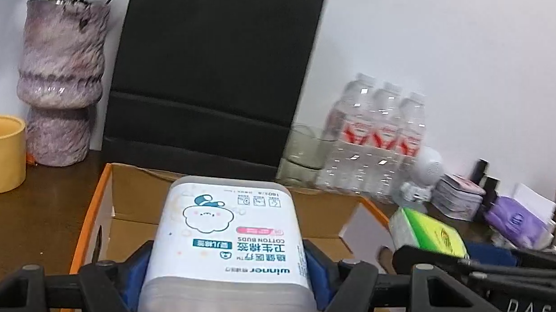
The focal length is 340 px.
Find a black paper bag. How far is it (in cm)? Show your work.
Location: (212, 71)
Edges: (117, 51), (300, 95)
Apparent size = sqrt((300 - 117)^2 + (95 - 51)^2) = 188 px
Actual size: about 24.8 cm
Depth = focal length * actual size / apparent size = 340 * 24.8 / 188 = 44.9 cm
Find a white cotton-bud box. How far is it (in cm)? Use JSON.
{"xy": [226, 249], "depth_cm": 12.0}
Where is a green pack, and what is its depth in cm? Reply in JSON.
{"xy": [428, 230], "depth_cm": 17.9}
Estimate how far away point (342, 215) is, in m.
0.433
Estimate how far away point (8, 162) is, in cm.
35.3
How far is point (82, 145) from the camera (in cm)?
47.7
